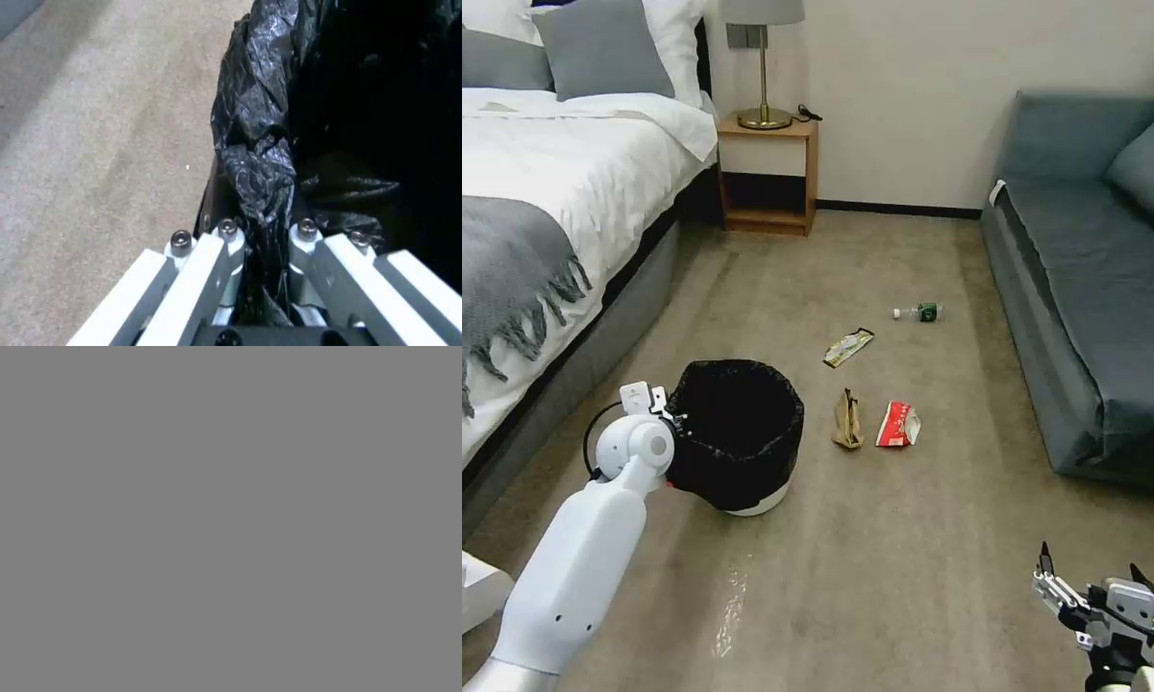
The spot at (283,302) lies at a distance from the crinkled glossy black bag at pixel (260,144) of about 5.3 centimeters.
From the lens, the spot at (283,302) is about 9.7 centimeters away.
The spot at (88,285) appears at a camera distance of 31.5 centimeters.
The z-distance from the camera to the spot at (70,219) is 33.2 centimeters.
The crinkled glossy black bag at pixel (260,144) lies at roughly 11.1 centimeters from the camera.
